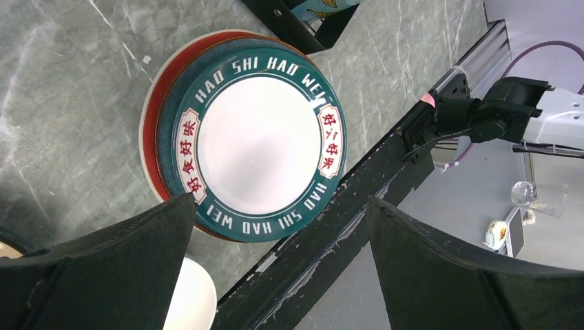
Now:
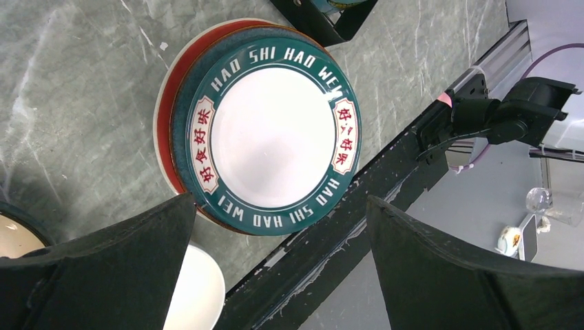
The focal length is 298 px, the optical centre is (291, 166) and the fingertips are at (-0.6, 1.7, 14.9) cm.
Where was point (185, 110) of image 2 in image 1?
[170, 122]
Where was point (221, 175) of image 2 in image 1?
[209, 185]
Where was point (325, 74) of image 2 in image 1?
[308, 81]
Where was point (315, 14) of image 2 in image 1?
[296, 23]
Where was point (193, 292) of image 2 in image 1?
[185, 301]
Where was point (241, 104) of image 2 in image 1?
[226, 114]
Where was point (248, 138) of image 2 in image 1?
[235, 147]
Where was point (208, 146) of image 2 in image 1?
[194, 157]
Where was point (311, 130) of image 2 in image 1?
[297, 137]
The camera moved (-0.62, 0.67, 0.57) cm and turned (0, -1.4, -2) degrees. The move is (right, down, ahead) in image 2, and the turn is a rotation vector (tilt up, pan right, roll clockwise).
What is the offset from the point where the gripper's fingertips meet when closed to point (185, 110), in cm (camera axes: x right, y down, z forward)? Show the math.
Match in image 1: (170, 122)
Lens distortion: small
With the camera's turn undone = (170, 122) rotated by (0, 1.4, 2) degrees = (180, 118)
Shift in y = 118 - 110 = 8 px, too small to triangulate
Depth ≈ 25.5 cm
Right of the camera = (x - centre x) * depth / focal length = (185 - 291) * 25.5 / 298 = -9.1 cm
Down from the camera = (y - centre y) * depth / focal length = (110 - 166) * 25.5 / 298 = -4.8 cm
From the fingertips = (right, down, depth) - fingertips = (-9.1, -4.8, 25.5) - (-0.6, 1.7, 14.9) = (-8.5, -6.5, 10.6) cm
Between the fingers? no
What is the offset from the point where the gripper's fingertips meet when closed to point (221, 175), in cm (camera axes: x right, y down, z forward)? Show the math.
Match in image 1: (209, 185)
Lens distortion: small
With the camera's turn undone = (209, 185) rotated by (0, 1.4, 2) degrees = (216, 182)
Shift in y = 182 - 175 = 7 px, too small to triangulate
Depth ≈ 28.8 cm
Right of the camera = (x - centre x) * depth / focal length = (221 - 291) * 28.8 / 298 = -6.8 cm
Down from the camera = (y - centre y) * depth / focal length = (175 - 166) * 28.8 / 298 = 0.9 cm
From the fingertips = (right, down, depth) - fingertips = (-6.8, 0.9, 28.8) - (-0.6, 1.7, 14.9) = (-6.2, -0.8, 13.9) cm
Between the fingers? no
